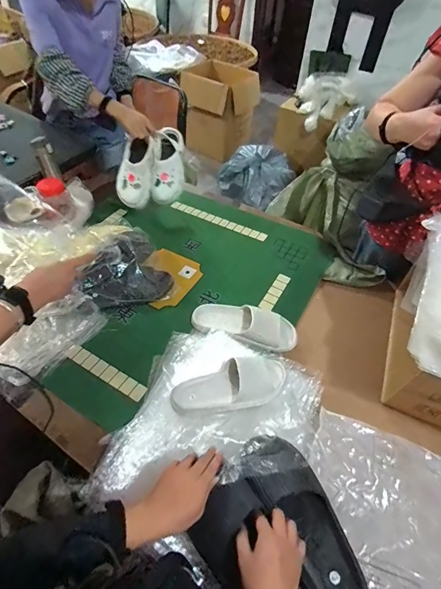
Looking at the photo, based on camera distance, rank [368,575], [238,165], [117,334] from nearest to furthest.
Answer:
[368,575], [117,334], [238,165]

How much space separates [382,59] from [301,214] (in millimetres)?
1361

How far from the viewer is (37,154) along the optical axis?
3.493 ft

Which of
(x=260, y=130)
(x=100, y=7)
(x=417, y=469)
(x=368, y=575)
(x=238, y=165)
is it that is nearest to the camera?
(x=368, y=575)

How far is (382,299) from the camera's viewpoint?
918mm

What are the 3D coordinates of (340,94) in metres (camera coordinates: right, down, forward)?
(0.737, -1.227, 2.019)

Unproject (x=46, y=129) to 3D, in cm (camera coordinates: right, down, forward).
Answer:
(-65.1, -61.9, 122.9)

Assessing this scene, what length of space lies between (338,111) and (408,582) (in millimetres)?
2241

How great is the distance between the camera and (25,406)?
725 millimetres

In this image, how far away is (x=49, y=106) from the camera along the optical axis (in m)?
1.249

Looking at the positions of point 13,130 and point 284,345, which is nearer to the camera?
point 284,345

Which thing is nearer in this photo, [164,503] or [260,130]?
[164,503]

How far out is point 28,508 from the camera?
1.981 ft

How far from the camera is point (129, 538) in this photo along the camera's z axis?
0.421m

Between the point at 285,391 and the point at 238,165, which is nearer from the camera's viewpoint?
the point at 285,391

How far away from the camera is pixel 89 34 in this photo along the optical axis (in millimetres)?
1118

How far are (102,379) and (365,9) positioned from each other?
7.465 feet

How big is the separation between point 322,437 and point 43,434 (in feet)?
1.959

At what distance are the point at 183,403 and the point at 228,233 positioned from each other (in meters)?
0.627

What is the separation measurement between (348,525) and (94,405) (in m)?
0.567

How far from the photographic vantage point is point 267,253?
1.049 m

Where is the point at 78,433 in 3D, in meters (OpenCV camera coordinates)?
(-0.308, 0.301, 0.713)

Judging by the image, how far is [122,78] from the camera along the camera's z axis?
1.309m
